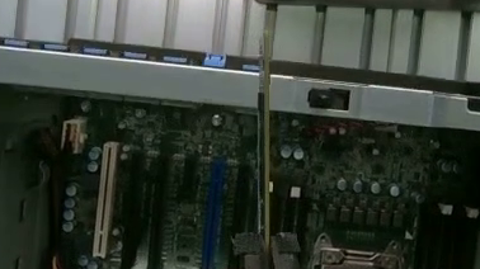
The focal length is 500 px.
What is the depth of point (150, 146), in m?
0.39
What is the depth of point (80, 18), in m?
0.40
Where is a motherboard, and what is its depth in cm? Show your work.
Position in the image: (161, 185)
Endpoints: (59, 206), (420, 222)
Apparent span = sqrt((420 - 59)**2 + (222 - 206)**2) = 361 px
Real span ~ 28.2 cm
Distance from the camera = focal length * real span / apparent span = 500 * 28.2 / 361 = 39.1 cm
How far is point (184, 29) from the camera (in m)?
0.40
